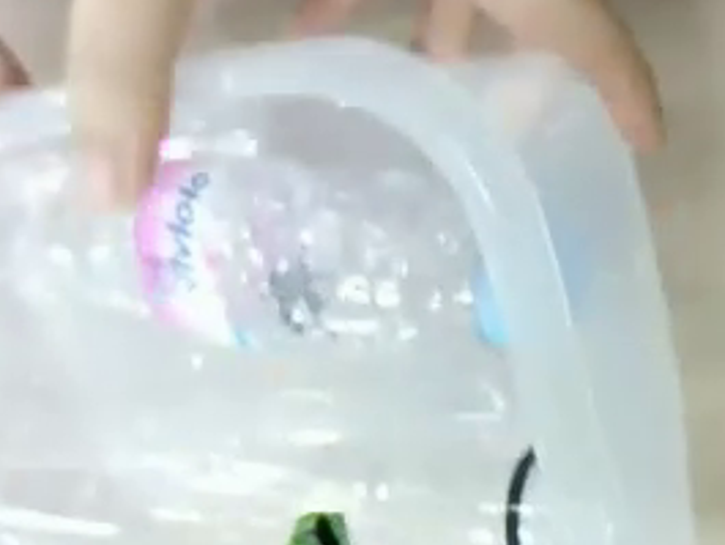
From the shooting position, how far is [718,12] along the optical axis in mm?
281

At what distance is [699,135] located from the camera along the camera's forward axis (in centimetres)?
29.9

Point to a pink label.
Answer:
[187,242]

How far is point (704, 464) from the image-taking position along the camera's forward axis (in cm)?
34.1

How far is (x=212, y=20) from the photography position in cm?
40.0

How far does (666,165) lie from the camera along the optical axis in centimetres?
30.9

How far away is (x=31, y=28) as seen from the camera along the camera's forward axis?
475 millimetres

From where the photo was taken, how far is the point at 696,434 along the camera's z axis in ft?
1.109
